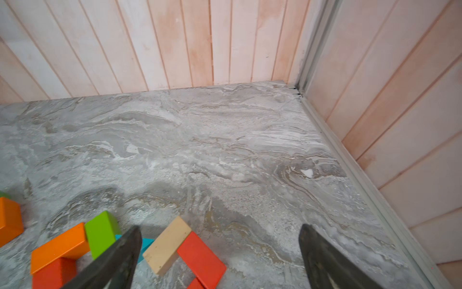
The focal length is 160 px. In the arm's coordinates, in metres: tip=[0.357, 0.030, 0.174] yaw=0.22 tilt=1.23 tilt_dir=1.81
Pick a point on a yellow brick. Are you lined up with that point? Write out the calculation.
Yellow brick: at (161, 255)
Spot straight below the gripper: (228, 274)
Error right in the picture ≈ -0.083 m
Error up in the picture ≈ 0.014 m
Picture right, in the arm's axes = (cos(yaw), sin(yaw)) = (cos(0.22), sin(0.22)) = (0.976, 0.218)
Picture up, in the arm's axes = (-sin(yaw), cos(yaw)) = (-0.218, 0.976)
Move = error right × picture right + error up × picture up = -0.083 × (0.976, 0.218) + 0.014 × (-0.218, 0.976) = (-0.084, -0.004) m
New position = tip + move = (0.357, 0.030) + (-0.084, -0.004) = (0.273, 0.026) m
Distance to move = √((-0.084)² + (-0.004)²) = 0.084 m
Lined up (within 0.02 m)? 0.084 ≥ 0.02, so no
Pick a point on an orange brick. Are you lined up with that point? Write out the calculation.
Orange brick: at (69, 246)
Spot straight below the gripper: (228, 274)
Error right in the picture ≈ -0.206 m
Error up in the picture ≈ 0.023 m
Picture right, in the arm's axes = (cos(yaw), sin(yaw)) = (cos(0.22), sin(0.22)) = (0.976, 0.218)
Picture up, in the arm's axes = (-sin(yaw), cos(yaw)) = (-0.218, 0.976)
Move = error right × picture right + error up × picture up = -0.206 × (0.976, 0.218) + 0.023 × (-0.218, 0.976) = (-0.206, -0.022) m
New position = tip + move = (0.357, 0.030) + (-0.206, -0.022) = (0.151, 0.008) m
Distance to move = √((-0.206)² + (-0.022)²) = 0.207 m
Lined up (within 0.02 m)? 0.207 ≥ 0.02, so no
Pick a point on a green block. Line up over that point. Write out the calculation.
Green block: at (101, 228)
Spot straight below the gripper: (228, 274)
Error right in the picture ≈ -0.173 m
Error up in the picture ≈ 0.044 m
Picture right, in the arm's axes = (cos(yaw), sin(yaw)) = (cos(0.22), sin(0.22)) = (0.976, 0.218)
Picture up, in the arm's axes = (-sin(yaw), cos(yaw)) = (-0.218, 0.976)
Move = error right × picture right + error up × picture up = -0.173 × (0.976, 0.218) + 0.044 × (-0.218, 0.976) = (-0.178, 0.005) m
New position = tip + move = (0.357, 0.030) + (-0.178, 0.005) = (0.179, 0.035) m
Distance to move = √((-0.178)² + 0.005²) = 0.178 m
Already lined up (within 0.02 m)? 0.178 ≥ 0.02, so no
